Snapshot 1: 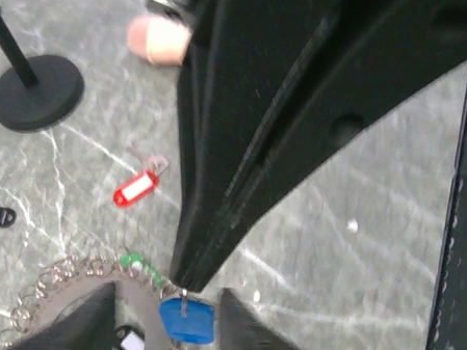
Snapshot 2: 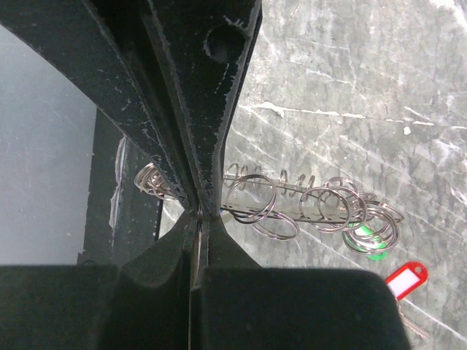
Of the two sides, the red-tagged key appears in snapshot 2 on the right.
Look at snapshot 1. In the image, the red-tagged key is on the left.
